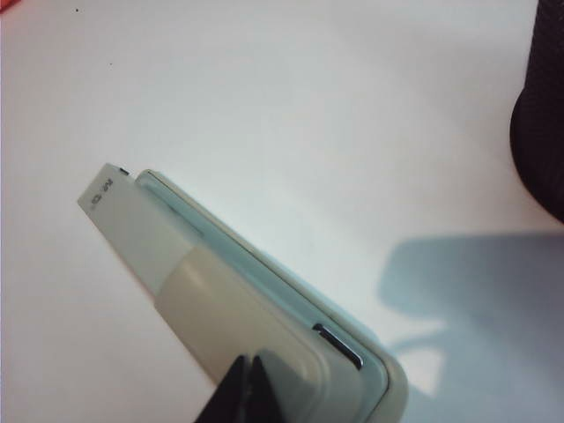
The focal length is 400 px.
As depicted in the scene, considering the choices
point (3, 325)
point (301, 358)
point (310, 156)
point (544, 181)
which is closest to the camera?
point (301, 358)

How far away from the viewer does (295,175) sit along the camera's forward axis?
175mm

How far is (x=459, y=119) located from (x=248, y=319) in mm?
109

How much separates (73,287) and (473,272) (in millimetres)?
188

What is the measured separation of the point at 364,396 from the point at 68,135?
231 mm

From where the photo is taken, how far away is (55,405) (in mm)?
188

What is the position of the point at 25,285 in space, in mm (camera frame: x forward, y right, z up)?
(223, -145, -42)

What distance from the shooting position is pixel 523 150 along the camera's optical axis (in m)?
0.14

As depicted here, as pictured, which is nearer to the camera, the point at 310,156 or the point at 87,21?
the point at 310,156

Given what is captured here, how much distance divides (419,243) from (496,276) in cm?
2.6

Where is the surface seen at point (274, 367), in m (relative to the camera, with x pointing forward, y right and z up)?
(0.103, -0.003, -0.040)

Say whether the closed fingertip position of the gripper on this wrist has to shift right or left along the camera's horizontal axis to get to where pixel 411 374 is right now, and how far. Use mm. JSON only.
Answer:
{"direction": "right", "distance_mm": 49}

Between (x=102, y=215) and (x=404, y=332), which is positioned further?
(x=102, y=215)

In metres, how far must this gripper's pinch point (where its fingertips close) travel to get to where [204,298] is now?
0.03

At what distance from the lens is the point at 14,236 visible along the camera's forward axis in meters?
0.24

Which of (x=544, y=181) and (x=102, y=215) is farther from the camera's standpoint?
(x=102, y=215)

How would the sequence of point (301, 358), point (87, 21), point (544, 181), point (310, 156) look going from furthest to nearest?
1. point (87, 21)
2. point (310, 156)
3. point (544, 181)
4. point (301, 358)

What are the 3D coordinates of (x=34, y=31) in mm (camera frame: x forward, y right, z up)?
(320, -201, 143)

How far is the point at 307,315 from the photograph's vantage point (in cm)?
15.0

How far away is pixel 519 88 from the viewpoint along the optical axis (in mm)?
147

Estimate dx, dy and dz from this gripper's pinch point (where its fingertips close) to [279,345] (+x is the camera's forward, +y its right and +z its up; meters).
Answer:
(0.009, 0.007, 0.002)

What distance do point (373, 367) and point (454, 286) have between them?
38 millimetres

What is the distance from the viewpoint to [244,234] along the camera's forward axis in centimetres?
17.6

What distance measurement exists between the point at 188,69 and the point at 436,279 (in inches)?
6.85

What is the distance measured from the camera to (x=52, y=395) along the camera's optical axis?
0.19 metres

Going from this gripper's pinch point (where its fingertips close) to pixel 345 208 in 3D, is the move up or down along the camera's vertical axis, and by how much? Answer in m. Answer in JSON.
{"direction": "up", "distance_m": 0.038}

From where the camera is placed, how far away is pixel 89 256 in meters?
0.21
